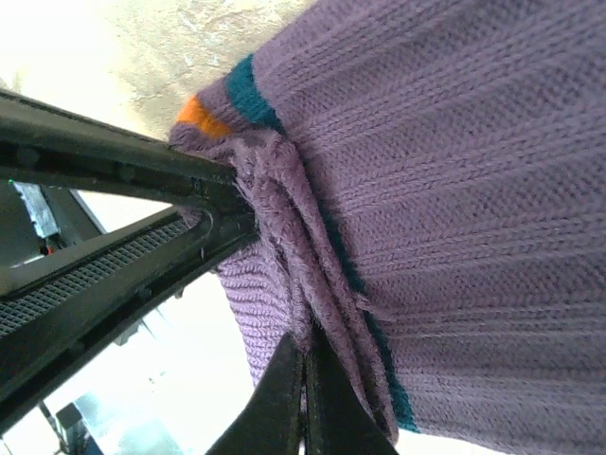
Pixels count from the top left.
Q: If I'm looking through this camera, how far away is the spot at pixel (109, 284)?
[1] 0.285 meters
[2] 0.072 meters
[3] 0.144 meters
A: 2
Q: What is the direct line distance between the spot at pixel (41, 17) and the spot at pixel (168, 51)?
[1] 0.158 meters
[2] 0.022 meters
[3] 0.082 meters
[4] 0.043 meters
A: 3
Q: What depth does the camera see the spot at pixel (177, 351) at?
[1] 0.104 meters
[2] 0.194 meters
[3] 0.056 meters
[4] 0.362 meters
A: 2
